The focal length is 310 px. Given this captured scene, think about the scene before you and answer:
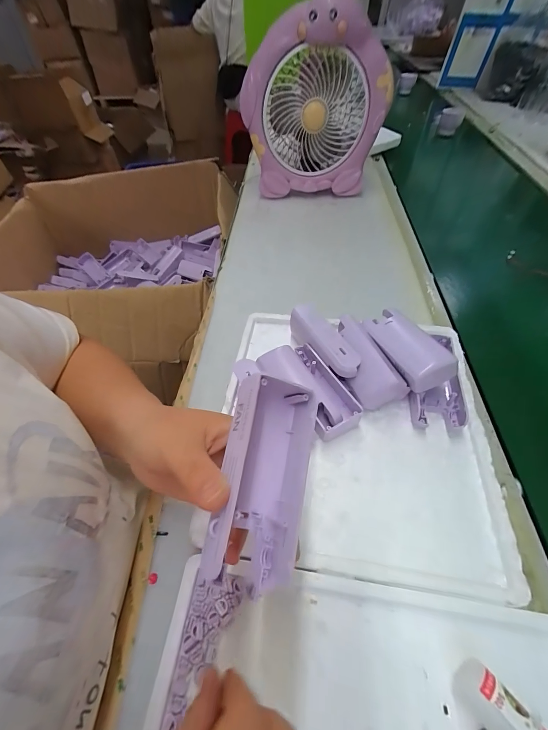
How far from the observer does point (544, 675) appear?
199mm

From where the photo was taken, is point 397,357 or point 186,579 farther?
point 397,357

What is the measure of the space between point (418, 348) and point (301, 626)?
255 millimetres

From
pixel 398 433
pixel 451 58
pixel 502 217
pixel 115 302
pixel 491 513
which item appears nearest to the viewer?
pixel 491 513

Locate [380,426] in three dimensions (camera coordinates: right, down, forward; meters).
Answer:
(0.107, 0.063, 0.314)

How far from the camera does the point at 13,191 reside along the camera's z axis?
5.613ft

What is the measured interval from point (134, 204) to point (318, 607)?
1.042 meters

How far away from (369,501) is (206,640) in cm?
16.0

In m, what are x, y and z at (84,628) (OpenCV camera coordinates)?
(-0.108, 0.150, 0.168)

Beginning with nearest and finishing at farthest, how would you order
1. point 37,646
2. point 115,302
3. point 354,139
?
point 37,646 < point 115,302 < point 354,139

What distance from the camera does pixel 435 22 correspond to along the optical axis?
72.45 inches

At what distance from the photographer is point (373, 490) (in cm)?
27.5

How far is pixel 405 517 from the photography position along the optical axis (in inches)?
10.24

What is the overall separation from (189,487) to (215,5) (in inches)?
104.53

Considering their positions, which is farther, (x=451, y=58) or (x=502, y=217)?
(x=502, y=217)

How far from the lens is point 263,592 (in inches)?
8.95

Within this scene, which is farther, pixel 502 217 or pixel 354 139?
pixel 502 217

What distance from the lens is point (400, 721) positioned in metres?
0.188

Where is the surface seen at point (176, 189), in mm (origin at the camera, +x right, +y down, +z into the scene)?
(-286, -508, 896)

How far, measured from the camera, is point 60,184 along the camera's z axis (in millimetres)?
847

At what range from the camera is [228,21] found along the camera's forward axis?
171.4cm

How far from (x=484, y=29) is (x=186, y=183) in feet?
3.651

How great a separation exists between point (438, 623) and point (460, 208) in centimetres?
172.1
